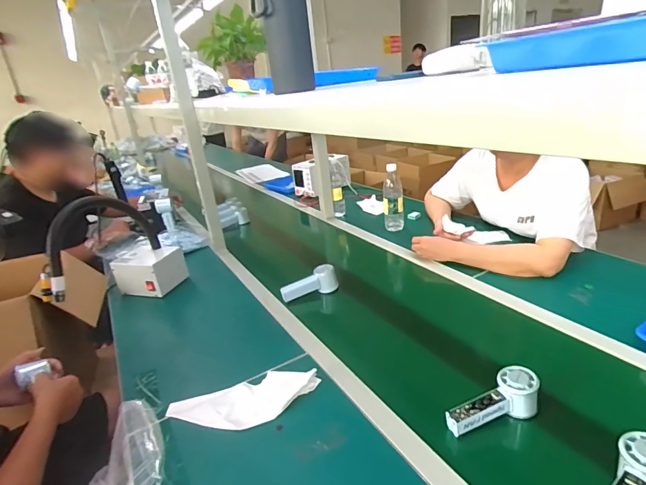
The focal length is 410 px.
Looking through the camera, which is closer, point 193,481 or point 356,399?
point 193,481

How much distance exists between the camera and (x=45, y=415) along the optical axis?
25.70 inches

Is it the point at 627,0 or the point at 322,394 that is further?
the point at 322,394

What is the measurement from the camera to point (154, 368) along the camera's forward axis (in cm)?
83.5

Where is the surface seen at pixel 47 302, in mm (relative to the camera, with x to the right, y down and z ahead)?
(-614, 134, 902)

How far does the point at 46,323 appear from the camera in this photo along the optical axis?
94.0 cm

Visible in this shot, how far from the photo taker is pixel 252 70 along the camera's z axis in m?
1.362

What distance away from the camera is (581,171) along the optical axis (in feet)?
3.351

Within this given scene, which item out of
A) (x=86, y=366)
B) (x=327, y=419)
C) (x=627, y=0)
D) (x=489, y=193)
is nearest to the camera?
(x=627, y=0)

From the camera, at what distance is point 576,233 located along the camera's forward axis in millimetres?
1030

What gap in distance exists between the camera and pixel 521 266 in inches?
40.07

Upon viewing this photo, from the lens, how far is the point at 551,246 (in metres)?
0.978

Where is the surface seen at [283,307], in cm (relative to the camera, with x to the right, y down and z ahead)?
(-9.5, 15.7, 97.6)

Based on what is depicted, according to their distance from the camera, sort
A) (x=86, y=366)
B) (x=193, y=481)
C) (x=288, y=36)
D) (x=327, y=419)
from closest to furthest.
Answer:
(x=193, y=481), (x=327, y=419), (x=288, y=36), (x=86, y=366)

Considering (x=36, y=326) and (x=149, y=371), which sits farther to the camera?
(x=36, y=326)

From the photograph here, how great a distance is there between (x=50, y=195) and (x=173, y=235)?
26.11 inches

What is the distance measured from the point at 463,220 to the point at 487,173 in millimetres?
210

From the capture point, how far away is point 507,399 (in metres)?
0.618

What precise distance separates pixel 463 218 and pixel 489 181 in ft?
0.634

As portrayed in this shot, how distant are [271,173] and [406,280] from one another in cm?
158.3

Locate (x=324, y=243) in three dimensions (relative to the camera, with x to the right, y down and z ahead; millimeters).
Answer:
(4, 4, 1675)

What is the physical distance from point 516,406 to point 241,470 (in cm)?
42.3

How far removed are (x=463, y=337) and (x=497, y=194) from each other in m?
0.489
